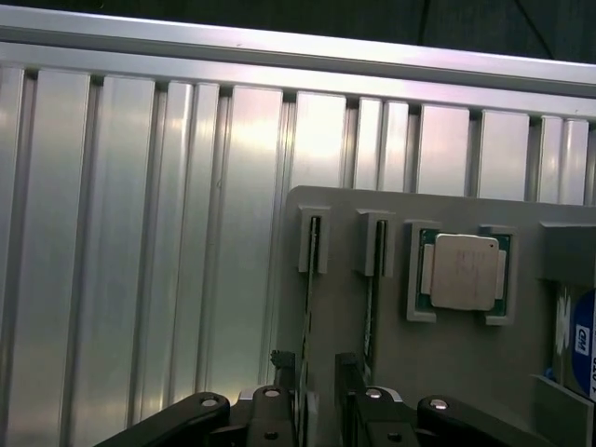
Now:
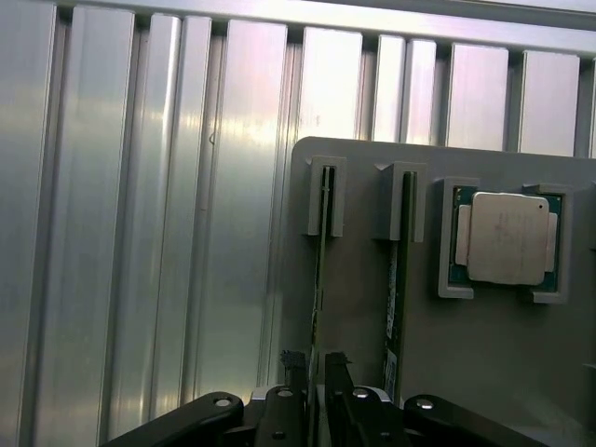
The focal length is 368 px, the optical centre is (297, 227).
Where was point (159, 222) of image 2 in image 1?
[175, 254]
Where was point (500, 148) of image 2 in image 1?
[462, 190]
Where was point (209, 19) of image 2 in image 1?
[217, 85]
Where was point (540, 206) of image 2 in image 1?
[491, 245]
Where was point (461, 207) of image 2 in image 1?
[426, 246]
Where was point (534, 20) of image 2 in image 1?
[491, 84]
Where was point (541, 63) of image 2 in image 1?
[497, 121]
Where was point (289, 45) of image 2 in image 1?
[284, 104]
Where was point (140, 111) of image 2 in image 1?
[159, 161]
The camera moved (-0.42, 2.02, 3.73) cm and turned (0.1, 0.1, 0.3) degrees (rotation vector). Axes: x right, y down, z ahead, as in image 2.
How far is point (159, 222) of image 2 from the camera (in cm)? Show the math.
Same point in image 1: (175, 254)
Lens distortion: small
With the camera's turn undone = (175, 254) rotated by (-0.1, -0.1, -0.3) degrees = (174, 255)
Parallax in y = 255 - 222 = 33 px
Pixels from centre = 255 - 227 = 28 px
Depth = (focal length × move down - pixels from centre × move ahead) / parallax = (368 × 2.02 - 28 × 3.73) / 33 = (743.36 - 104.44) / 33 = 638.92 / 33 = 19.4 cm
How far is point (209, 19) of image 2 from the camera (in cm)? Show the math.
Same point in image 1: (217, 85)
Lens distortion: small
With the camera's turn undone = (217, 85) rotated by (-0.1, -0.1, -0.3) degrees = (216, 86)
Parallax in y = 86 - 19 = 67 px
Pixels from centre = 86 - 227 = -141 px
Depth = (focal length × move down - pixels from centre × move ahead) / parallax = (368 × 2.02 - (-141) × 3.73) / 67 = (743.36 - (-525.93)) / 67 = 1269.29 / 67 = 18.9 cm
